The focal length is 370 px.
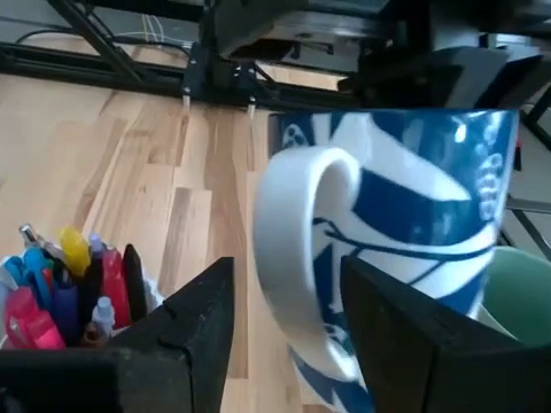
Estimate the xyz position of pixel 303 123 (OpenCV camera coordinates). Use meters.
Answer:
(0.008, -0.025, 0.114)

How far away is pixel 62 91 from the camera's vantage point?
0.56 metres

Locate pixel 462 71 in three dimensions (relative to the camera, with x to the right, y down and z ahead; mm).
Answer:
(61, -44, 125)

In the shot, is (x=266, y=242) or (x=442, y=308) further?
(x=266, y=242)

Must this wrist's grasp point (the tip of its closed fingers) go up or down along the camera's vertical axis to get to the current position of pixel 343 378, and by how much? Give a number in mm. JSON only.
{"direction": "down", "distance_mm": 35}

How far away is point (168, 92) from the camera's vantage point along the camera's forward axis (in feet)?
1.98

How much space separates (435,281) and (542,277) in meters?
0.21

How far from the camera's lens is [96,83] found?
58.7cm

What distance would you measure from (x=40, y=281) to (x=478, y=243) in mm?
194

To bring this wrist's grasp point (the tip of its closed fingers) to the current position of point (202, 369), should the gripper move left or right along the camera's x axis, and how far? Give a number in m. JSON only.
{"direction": "left", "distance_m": 0.018}

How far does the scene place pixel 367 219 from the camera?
0.360 ft

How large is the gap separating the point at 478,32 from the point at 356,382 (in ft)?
0.41

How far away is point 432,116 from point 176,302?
0.08m

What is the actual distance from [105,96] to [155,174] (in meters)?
0.20

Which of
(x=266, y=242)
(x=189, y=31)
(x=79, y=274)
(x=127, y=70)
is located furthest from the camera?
(x=189, y=31)

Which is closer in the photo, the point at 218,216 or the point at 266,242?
the point at 266,242

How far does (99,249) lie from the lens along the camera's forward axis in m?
0.21

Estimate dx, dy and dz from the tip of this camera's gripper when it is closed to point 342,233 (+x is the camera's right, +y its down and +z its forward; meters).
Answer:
(0.015, -0.011, 0.003)

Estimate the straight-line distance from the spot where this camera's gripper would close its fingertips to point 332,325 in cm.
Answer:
2.2

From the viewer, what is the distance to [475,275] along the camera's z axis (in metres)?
0.12

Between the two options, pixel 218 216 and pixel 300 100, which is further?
pixel 300 100

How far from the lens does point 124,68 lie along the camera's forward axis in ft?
1.93

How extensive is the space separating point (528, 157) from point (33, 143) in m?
2.70

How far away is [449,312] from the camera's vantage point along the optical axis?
7.3cm

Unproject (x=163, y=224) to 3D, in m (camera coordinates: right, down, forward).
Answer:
(-0.126, 0.020, 0.412)

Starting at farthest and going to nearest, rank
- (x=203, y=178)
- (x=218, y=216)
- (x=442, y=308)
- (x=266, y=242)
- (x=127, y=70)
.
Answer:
(x=127, y=70) > (x=203, y=178) > (x=218, y=216) > (x=266, y=242) > (x=442, y=308)

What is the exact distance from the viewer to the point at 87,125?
1.672 feet
